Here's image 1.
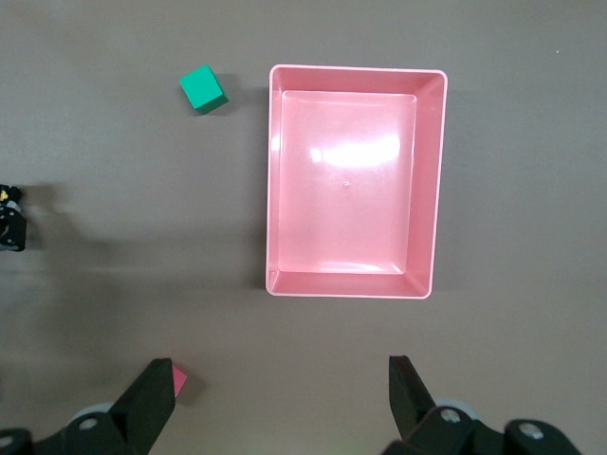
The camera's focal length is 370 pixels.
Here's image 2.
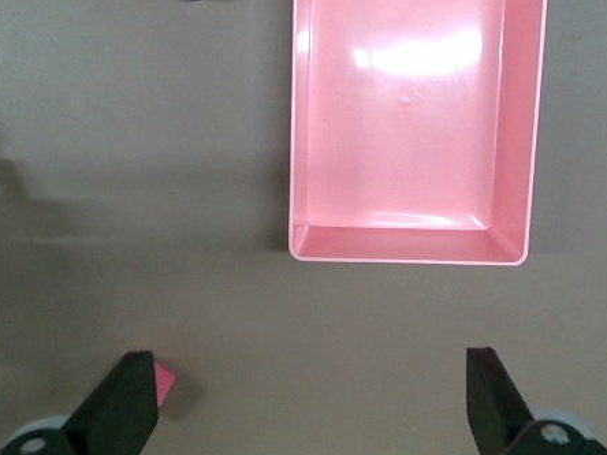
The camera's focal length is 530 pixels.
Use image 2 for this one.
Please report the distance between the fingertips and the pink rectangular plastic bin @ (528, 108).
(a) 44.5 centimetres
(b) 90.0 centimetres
(a)
